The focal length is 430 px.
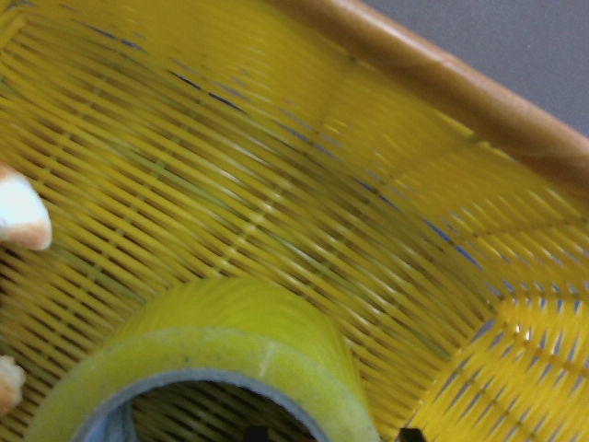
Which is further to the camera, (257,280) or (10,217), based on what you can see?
(257,280)

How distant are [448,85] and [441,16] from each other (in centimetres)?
8.0

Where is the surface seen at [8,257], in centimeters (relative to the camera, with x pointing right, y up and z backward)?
(-11.1, -1.5, -16.4)

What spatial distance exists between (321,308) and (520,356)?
0.072 metres

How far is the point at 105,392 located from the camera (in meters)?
0.115

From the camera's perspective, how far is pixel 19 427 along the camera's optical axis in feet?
0.563

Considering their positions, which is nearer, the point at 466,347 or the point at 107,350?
the point at 107,350

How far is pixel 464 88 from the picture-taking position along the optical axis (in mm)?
100

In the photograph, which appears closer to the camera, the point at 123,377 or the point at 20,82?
the point at 123,377

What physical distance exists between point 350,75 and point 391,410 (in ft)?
0.424

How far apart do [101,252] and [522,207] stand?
0.487 feet

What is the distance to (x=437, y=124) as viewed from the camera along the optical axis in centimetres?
11.2

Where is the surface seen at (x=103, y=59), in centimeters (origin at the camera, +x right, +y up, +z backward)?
(-7.1, 5.9, -15.7)

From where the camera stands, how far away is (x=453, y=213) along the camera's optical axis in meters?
0.146

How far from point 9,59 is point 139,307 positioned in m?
0.104

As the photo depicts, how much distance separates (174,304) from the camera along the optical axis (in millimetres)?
138

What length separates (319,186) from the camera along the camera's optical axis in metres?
0.160

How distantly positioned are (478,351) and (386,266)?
0.155 ft

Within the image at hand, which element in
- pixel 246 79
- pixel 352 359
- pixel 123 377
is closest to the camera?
pixel 123 377

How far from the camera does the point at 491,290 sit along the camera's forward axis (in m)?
0.162

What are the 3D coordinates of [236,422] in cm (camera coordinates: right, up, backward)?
(-2.3, -8.1, -17.0)

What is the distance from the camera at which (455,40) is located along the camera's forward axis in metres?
0.164

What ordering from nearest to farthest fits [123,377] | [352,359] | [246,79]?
[123,377] → [246,79] → [352,359]
